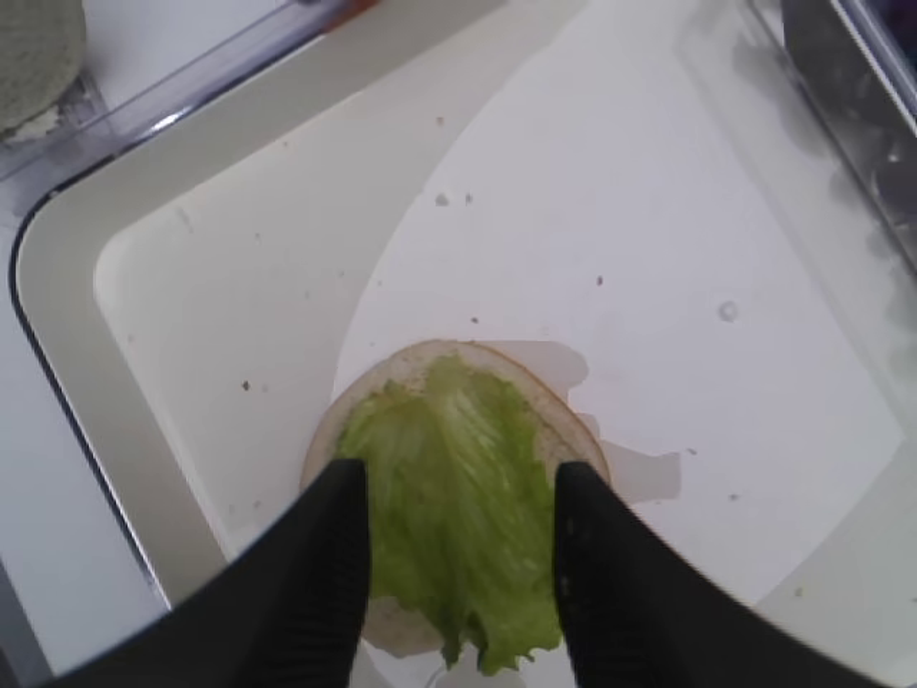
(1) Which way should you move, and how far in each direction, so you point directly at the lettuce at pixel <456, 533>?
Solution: 0.001 m left; 0.050 m down
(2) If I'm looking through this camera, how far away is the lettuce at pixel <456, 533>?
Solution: 0.182 m
